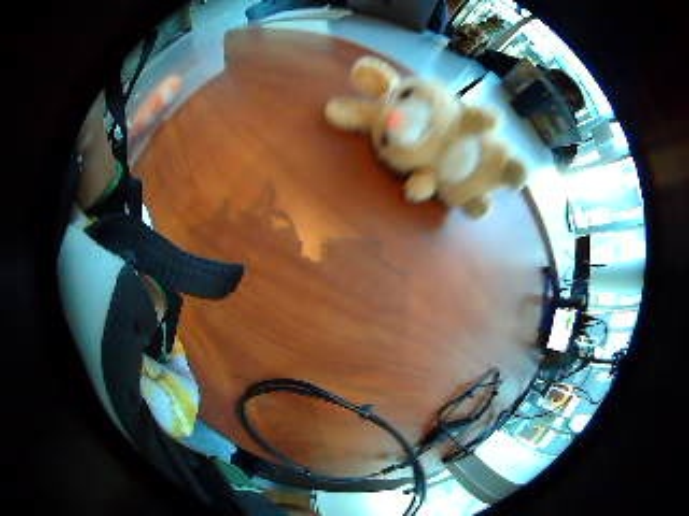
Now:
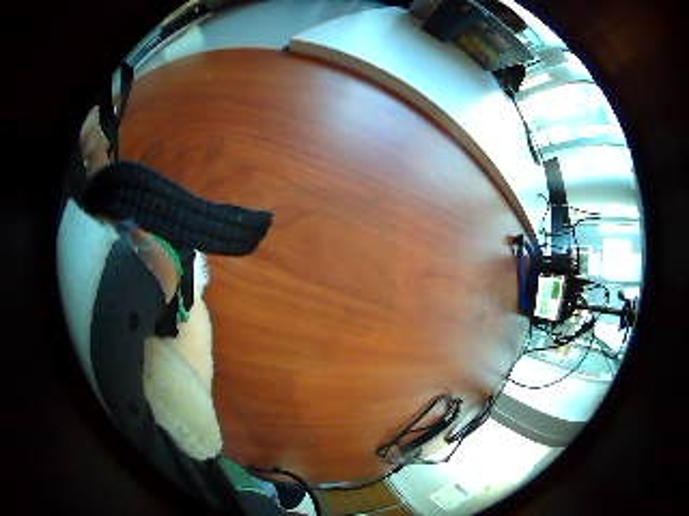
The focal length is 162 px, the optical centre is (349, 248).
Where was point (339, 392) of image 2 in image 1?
[461, 313]
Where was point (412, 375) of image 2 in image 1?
[489, 328]
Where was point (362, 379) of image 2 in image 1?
[474, 308]
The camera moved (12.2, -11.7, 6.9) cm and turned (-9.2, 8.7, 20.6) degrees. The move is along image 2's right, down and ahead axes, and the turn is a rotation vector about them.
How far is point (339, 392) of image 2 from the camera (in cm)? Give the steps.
Match in image 1: (461, 313)
Lens distortion: too large to triangulate
Depth: about 10.6 cm
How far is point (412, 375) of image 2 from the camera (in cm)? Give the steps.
Match in image 1: (489, 328)
Lens distortion: too large to triangulate
Depth: about 13.0 cm
